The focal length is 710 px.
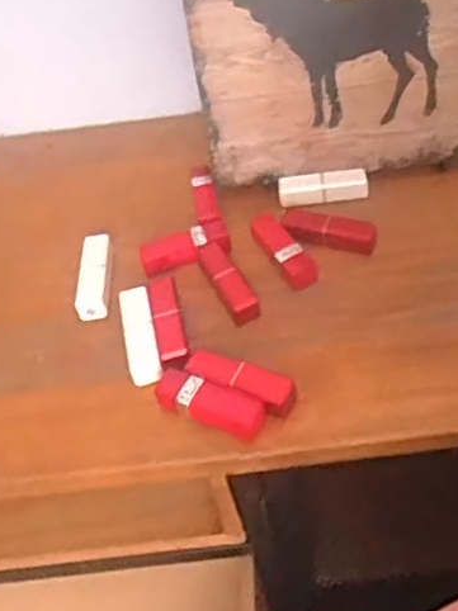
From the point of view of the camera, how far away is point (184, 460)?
490 millimetres

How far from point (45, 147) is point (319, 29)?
1.170ft

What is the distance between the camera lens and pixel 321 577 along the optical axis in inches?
31.36

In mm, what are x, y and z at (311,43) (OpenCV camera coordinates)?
(68, -216, 560)

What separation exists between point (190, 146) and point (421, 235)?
25.4 centimetres

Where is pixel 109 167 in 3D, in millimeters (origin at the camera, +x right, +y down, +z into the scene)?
(-120, -140, 718)

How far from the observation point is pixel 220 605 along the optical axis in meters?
0.72

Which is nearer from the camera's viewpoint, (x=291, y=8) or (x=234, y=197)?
(x=291, y=8)

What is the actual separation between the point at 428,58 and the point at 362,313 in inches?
8.74

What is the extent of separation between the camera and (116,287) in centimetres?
59.0

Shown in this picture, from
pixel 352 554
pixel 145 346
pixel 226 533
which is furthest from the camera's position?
pixel 352 554

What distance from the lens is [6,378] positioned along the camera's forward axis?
1.804ft

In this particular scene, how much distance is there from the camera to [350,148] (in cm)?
61.5

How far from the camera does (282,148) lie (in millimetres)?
619

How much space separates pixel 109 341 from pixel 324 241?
186 millimetres

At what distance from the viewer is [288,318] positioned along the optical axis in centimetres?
55.9

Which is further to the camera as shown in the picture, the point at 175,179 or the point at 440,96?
the point at 175,179

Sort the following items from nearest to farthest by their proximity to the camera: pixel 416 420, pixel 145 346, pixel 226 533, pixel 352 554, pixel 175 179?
pixel 416 420, pixel 145 346, pixel 226 533, pixel 175 179, pixel 352 554

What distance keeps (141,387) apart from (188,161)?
0.841 feet

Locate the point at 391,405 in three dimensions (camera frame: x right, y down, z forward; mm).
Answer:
(110, 65, 491)

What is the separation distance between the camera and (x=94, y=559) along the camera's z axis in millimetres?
630

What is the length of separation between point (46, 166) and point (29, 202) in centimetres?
6.2
